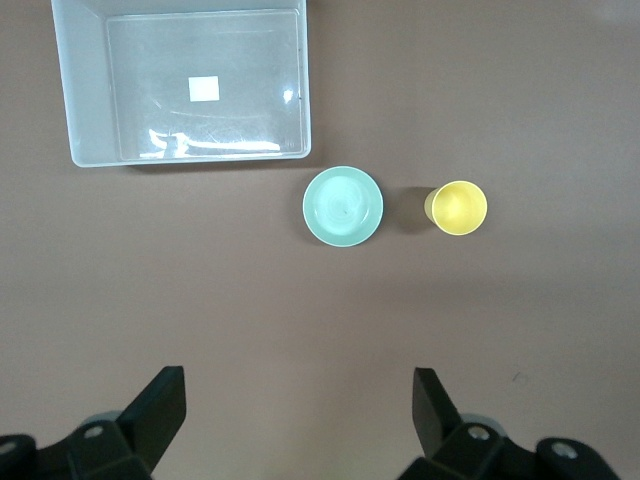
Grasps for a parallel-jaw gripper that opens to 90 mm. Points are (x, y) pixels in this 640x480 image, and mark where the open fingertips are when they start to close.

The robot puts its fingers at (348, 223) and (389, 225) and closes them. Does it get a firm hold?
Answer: Yes

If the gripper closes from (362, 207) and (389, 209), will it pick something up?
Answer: Yes

